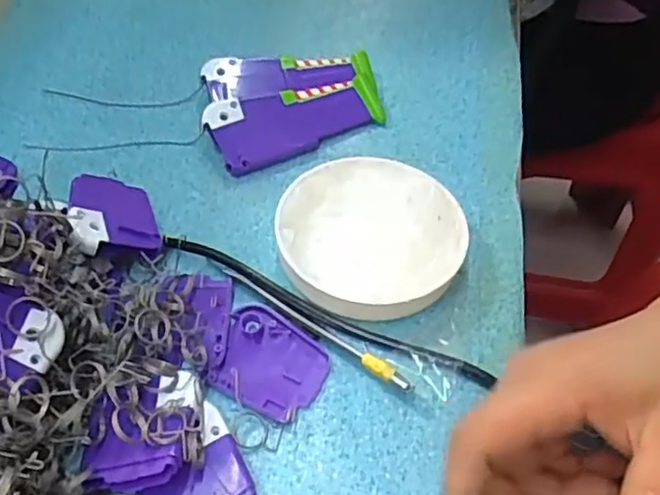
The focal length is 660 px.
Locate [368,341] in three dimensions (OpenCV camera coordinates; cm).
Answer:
(2.0, 5.1, 35.6)

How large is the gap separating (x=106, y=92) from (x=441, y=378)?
1.037 feet

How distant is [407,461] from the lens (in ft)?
1.063

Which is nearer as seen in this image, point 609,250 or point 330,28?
point 330,28

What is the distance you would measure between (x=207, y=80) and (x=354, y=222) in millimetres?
162

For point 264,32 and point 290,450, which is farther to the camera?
point 264,32

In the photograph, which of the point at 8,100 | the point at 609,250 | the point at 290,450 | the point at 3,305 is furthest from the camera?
the point at 609,250

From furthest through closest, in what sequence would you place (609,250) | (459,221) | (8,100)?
(609,250) → (8,100) → (459,221)

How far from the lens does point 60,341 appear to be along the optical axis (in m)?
0.292

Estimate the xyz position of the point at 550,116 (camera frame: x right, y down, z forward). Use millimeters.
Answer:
(254, -150, 796)

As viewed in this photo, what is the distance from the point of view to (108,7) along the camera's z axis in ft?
1.792

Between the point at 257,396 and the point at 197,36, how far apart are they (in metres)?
0.316

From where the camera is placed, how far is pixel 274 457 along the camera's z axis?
32.2 centimetres

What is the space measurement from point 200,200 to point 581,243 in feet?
3.321

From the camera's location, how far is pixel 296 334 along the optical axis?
358mm

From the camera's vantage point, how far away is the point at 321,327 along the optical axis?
0.359 meters

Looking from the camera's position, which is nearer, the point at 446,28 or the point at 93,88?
the point at 93,88

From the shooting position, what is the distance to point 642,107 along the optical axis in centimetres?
80.9

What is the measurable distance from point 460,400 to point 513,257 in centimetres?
10.2

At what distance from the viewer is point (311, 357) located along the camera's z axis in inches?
13.79

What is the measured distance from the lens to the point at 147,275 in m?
0.386

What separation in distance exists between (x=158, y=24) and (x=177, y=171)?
0.161 m

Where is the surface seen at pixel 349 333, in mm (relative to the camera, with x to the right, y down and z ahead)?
(10, 47, 358)
